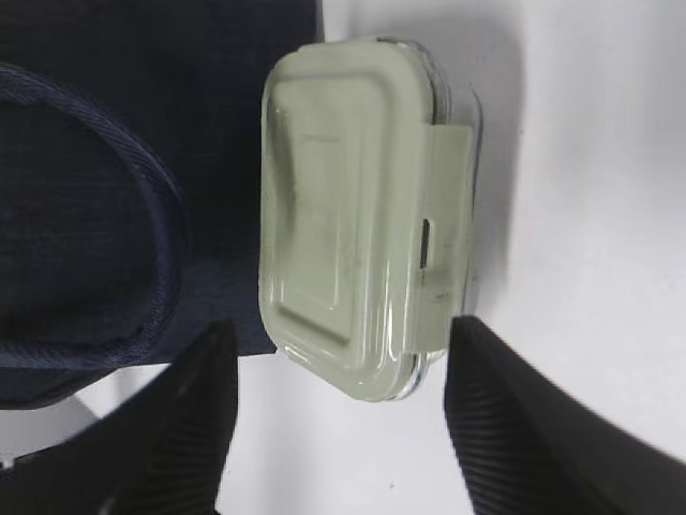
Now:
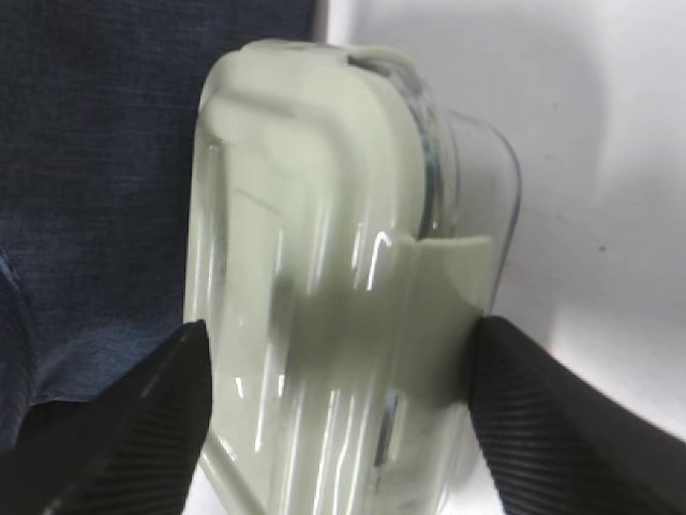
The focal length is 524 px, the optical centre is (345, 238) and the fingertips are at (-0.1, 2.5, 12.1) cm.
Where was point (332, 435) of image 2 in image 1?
[392, 251]
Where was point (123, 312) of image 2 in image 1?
[211, 253]
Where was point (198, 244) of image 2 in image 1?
[271, 185]
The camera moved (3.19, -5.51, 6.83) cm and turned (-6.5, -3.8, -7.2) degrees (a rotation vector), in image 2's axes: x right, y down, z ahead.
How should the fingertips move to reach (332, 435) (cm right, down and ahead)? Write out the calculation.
Same point in image 1: (392, 251)
Lens distortion: small
With the camera's turn undone = (392, 251) rotated by (6.5, 3.8, 7.2) degrees = (429, 199)
Shift in y = 199 - 435 = -236 px
Pixels from centre = 199 - 238 = -39 px
Depth = (focal length × move down - pixels from centre × move ahead) / shift = (524 × (-5.51) - (-39) × 6.83) / (-236) = (-2887.24 - (-266.37)) / (-236) = -2620.87 / (-236) = 11.1 cm
Right of the camera = (x - centre x) × depth / focal length = (332 - 345) × 11.1 / 524 = -0.3 cm
Down from the camera = (y - centre y) × depth / focal length = (435 - 238) × 11.1 / 524 = 4.2 cm
From the fingertips = (right, down, depth) - fingertips = (-0.3, 4.2, 11.1) - (-0.1, 2.5, 12.1) = (-0.2, 1.7, -1.0) cm
Between the fingers? maybe
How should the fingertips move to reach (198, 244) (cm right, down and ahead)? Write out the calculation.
Same point in image 1: (271, 185)
Lens distortion: small
With the camera's turn undone = (271, 185) rotated by (6.5, 3.8, 7.2) degrees = (316, 118)
Shift in y = 118 - 244 = -126 px
Pixels from centre = 118 - 238 = -120 px
Depth = (focal length × move down - pixels from centre × move ahead) / shift = (524 × (-5.51) - (-120) × 6.83) / (-126) = (-2887.24 - (-819.6)) / (-126) = -2067.64 / (-126) = 16.4 cm
Right of the camera = (x - centre x) × depth / focal length = (198 - 345) × 16.4 / 524 = -4.6 cm
Down from the camera = (y - centre y) × depth / focal length = (244 - 238) × 16.4 / 524 = 0.2 cm
From the fingertips = (right, down, depth) - fingertips = (-4.6, 0.2, 16.4) - (-0.1, 2.5, 12.1) = (-4.5, -2.3, 4.3) cm
Between the fingers? no
